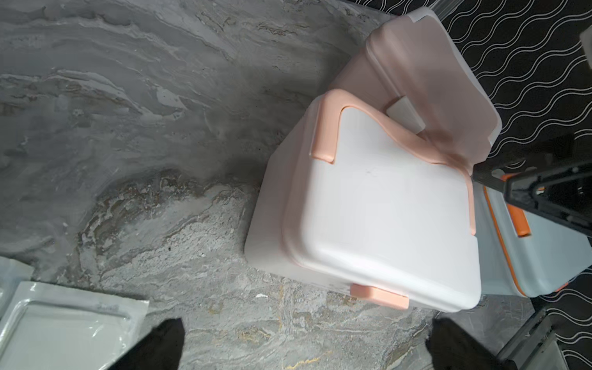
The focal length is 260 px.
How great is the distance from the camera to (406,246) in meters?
0.216

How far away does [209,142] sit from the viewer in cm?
33.3

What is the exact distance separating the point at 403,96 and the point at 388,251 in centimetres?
19.7

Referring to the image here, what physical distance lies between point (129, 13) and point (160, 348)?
388mm

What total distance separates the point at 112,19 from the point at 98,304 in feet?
0.981

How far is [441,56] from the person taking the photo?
347mm

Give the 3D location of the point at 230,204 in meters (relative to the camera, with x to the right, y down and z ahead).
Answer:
(-0.078, 0.022, 0.323)

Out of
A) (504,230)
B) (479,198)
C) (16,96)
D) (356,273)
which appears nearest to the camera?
(356,273)

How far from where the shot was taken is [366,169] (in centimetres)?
22.2

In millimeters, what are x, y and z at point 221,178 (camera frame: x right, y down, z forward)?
(-90, -8, 327)

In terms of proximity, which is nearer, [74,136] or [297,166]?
[297,166]

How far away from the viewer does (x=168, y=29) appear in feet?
1.161

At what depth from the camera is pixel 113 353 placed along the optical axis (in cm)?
23.5

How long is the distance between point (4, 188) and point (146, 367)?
26.7 cm

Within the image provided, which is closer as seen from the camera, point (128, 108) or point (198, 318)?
point (198, 318)

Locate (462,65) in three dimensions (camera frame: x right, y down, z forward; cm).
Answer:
(24.4, -16.3, 37.0)

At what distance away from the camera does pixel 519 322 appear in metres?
0.508

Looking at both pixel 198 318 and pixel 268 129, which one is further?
pixel 268 129

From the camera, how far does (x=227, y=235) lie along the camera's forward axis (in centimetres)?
31.0

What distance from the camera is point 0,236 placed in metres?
0.230

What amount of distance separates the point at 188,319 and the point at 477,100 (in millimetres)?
446

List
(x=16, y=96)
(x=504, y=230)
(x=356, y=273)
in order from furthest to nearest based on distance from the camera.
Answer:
(x=504, y=230) > (x=16, y=96) > (x=356, y=273)

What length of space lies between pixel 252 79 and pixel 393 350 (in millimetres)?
418
